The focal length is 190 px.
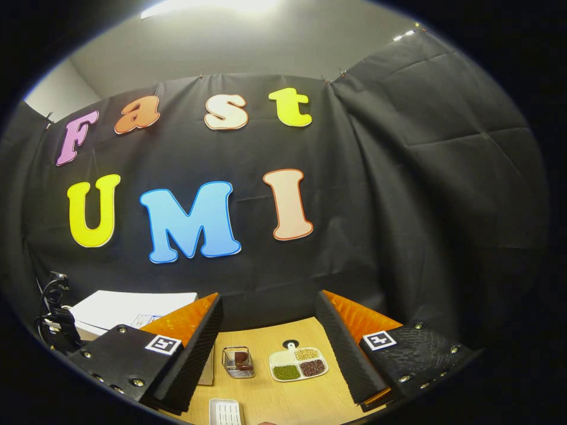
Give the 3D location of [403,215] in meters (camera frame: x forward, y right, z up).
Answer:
(0.617, 0.454, -0.011)

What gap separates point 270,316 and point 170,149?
84.6cm

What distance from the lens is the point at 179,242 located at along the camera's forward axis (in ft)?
1.94

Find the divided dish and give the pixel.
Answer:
(298, 363)

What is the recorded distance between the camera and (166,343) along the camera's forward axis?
56mm

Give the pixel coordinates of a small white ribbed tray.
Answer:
(225,411)

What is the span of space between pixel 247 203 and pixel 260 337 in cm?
55.8

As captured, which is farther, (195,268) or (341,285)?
(341,285)

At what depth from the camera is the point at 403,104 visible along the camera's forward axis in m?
0.52

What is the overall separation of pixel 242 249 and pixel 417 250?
2.136 ft

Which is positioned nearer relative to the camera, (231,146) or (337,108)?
(231,146)

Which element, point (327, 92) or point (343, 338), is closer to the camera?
point (343, 338)

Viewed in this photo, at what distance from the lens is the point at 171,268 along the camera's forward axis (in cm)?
57.0

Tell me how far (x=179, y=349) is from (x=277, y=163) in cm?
74.6

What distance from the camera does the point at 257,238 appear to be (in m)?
0.69

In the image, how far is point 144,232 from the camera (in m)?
0.55

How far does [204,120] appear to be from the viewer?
0.65 meters

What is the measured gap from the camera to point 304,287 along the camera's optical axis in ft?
2.34

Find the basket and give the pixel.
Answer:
[238, 361]

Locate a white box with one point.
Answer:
[130, 308]

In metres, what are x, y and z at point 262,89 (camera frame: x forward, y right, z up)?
(0.751, -0.086, 0.692)
